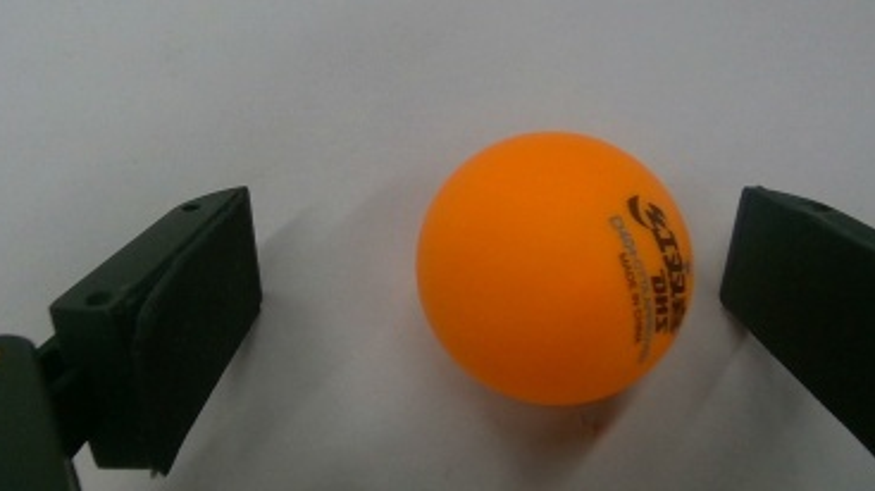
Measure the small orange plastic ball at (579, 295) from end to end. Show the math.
Physical size ≈ 3.6 cm
Endpoints: (455, 171), (651, 366)
Size in the image = sqrt((651 - 455)^2 + (366 - 171)^2) = 276 px
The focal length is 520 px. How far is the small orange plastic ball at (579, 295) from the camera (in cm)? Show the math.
Depth = focal length * physical size / size in the image = 520 * 3.6 / 276 = 6.8 cm
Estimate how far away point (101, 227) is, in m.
0.105
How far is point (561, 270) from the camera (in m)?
0.062
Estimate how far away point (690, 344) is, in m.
0.093
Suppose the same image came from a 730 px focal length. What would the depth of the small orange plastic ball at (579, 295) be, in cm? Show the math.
Depth = focal length * physical size / size in the image = 730 * 3.6 / 276 = 9.5 cm
